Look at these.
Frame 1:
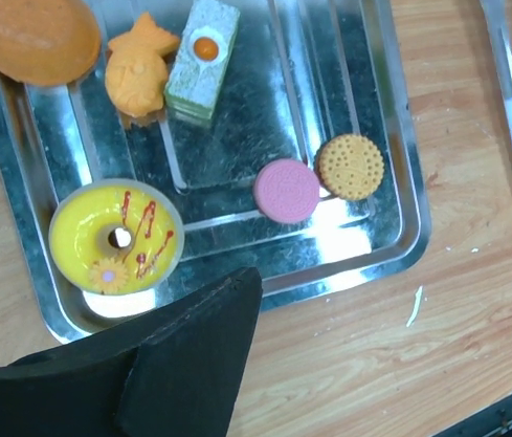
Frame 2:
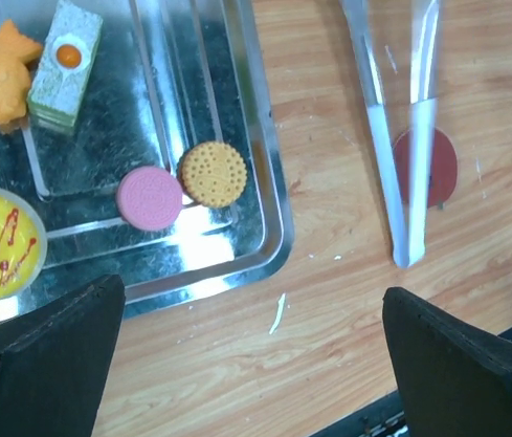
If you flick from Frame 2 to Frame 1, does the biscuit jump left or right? right
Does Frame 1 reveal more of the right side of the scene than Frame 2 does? no
